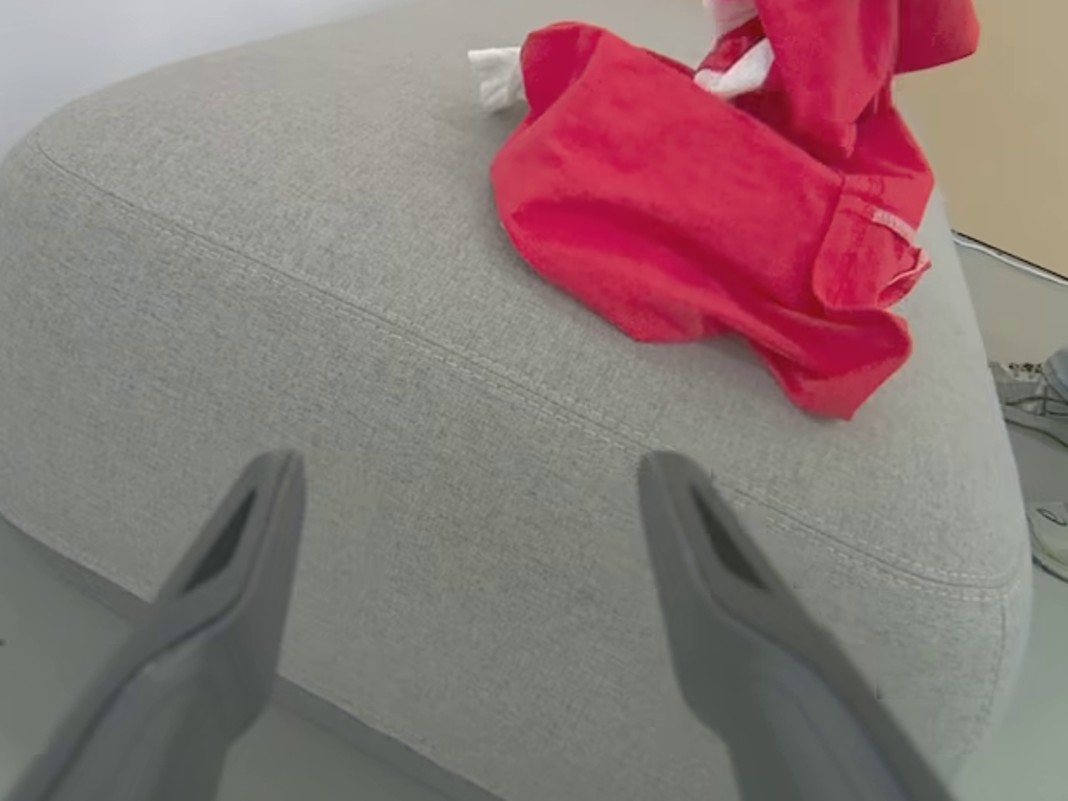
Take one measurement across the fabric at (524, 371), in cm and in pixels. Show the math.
Actual size ≈ 49.5 cm
Opposite edges: (83, 100), (1015, 673)
Apparent size = √((1015 − 83)² + (673 − 100)²) = 1094 px
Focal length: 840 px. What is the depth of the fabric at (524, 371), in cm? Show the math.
Depth = focal length × actual size ÷ apparent size = 840 × 49.5 ÷ 1094 = 38.0 cm
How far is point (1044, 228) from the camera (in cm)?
162.9
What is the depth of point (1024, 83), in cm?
152.6
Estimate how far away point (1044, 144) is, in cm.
155.8
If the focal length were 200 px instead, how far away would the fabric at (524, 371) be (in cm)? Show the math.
Depth = focal length × actual size ÷ apparent size = 200 × 49.5 ÷ 1094 = 9.0 cm
